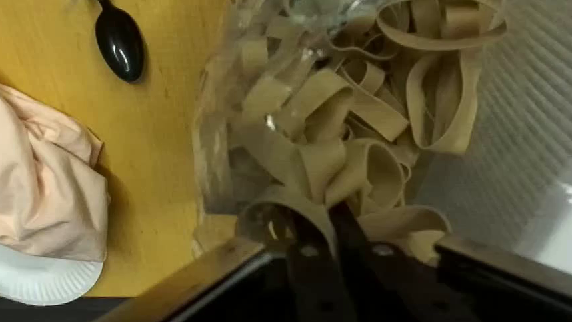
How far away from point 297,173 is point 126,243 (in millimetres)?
390

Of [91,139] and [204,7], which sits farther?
[91,139]

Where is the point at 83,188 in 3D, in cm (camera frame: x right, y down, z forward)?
(-17.2, 2.3, 40.0)

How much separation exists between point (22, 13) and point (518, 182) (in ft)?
1.24

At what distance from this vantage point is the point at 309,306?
9.6 centimetres

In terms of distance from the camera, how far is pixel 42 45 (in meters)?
0.40

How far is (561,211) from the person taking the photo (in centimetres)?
24.3

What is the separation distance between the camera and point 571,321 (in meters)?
0.10

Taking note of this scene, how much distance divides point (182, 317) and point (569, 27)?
243 mm

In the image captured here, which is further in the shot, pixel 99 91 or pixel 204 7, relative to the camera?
pixel 99 91

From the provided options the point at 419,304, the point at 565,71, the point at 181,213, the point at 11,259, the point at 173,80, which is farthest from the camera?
the point at 11,259

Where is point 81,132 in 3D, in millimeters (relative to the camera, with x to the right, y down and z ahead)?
(-174, -25, 402)

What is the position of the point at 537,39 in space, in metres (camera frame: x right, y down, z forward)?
(0.133, -0.065, 0.279)

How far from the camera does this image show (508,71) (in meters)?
0.30

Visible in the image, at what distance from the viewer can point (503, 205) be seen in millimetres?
285

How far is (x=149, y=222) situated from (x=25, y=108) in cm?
15.9

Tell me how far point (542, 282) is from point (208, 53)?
320 millimetres

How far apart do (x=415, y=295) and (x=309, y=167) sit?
0.212 ft

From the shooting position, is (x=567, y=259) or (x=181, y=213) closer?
(x=567, y=259)

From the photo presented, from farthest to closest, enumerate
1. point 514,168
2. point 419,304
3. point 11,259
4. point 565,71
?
point 11,259, point 514,168, point 565,71, point 419,304

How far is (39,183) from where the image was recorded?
1.278ft

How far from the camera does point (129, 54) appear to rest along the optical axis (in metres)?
0.38

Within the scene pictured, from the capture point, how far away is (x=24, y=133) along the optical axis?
37.5cm
